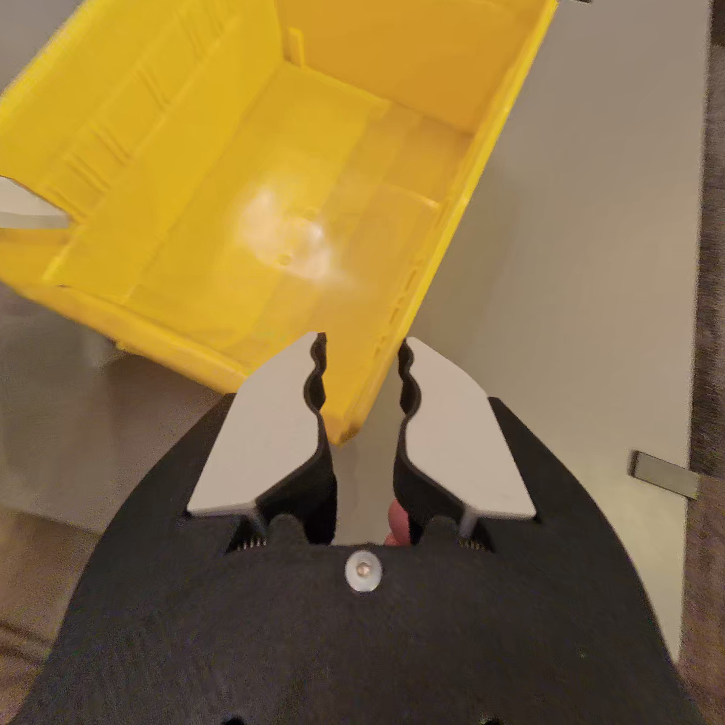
Camera-to-point at x=433, y=191 range, in cm? 25.2 centimeters
How far is the point at x=608, y=224 from where the picture was taken, in cm? 25.2 centimeters
need distance the point at x=113, y=43 to the point at x=259, y=484
Answer in cm. 23.7 centimeters
How far away does the point at x=259, y=484 sit from the point where this was shot, in cm? 6.6 centimeters
Estimate the real-world distance between the point at x=608, y=224 and the point at x=284, y=152. Answer in cm. 27.5 centimeters
How far apart are the point at x=85, y=62 and the point at x=433, y=191 in real space, point to point, in cm? 22.0 centimeters
nearer the camera? the point at x=113, y=43 or the point at x=284, y=152 the point at x=113, y=43
Determine whether the point at x=421, y=352 or the point at x=85, y=62 is closer to the camera. the point at x=421, y=352
